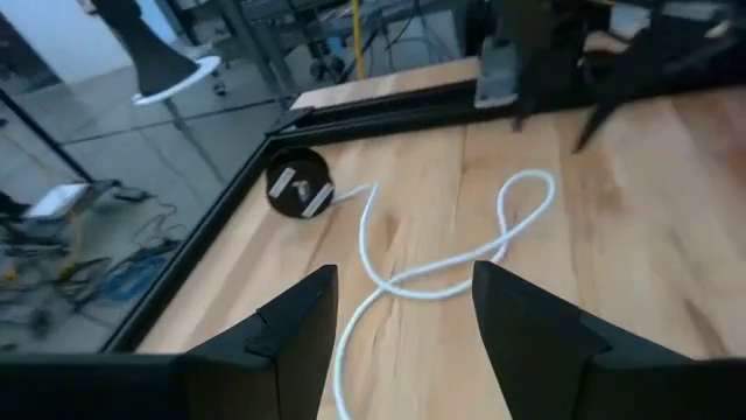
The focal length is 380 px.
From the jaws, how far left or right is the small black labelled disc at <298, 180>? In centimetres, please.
left 8.6 centimetres
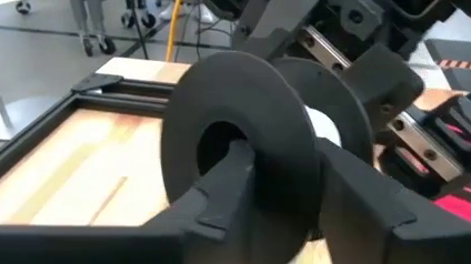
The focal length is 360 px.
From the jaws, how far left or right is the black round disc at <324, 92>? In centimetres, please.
right 1.6 centimetres
